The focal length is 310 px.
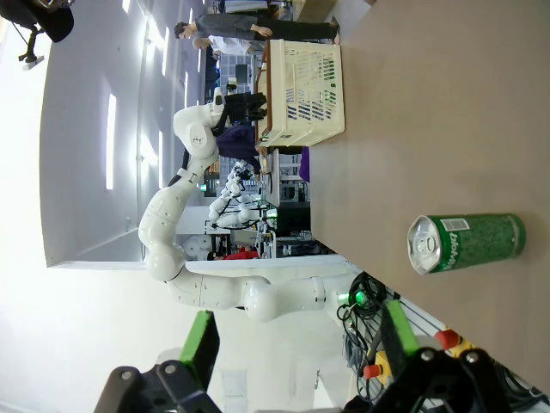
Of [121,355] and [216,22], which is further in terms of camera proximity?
[216,22]

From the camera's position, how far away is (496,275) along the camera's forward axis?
1.048 feet

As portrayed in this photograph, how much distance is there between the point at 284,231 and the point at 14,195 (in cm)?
229.4

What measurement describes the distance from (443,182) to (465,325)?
0.224 metres

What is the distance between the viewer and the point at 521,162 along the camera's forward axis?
0.886 feet

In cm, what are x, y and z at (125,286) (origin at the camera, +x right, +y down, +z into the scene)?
(-71.9, 35.6, 144.3)

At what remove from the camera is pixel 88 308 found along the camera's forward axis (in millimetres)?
1438

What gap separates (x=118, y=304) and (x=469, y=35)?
1682 millimetres

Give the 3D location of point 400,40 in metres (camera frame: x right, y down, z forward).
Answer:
(0.264, -0.347, 0.515)

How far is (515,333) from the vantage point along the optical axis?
0.892 feet

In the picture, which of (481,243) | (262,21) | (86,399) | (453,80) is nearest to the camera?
(481,243)

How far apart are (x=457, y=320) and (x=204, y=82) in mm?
6193

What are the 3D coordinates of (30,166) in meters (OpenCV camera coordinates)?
(-1.580, -0.331, 1.651)

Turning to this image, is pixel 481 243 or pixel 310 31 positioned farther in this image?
pixel 310 31

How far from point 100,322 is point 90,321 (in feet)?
0.227

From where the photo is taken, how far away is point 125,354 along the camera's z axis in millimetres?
1409

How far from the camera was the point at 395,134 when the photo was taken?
60.4 cm

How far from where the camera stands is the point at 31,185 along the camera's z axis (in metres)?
1.630

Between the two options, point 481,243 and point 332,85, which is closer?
point 481,243

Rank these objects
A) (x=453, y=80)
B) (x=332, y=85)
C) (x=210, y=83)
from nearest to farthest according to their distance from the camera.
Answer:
(x=453, y=80), (x=332, y=85), (x=210, y=83)

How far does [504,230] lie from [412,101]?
1.145ft

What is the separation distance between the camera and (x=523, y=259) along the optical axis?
27.0cm

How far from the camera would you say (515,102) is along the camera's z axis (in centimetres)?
26.5
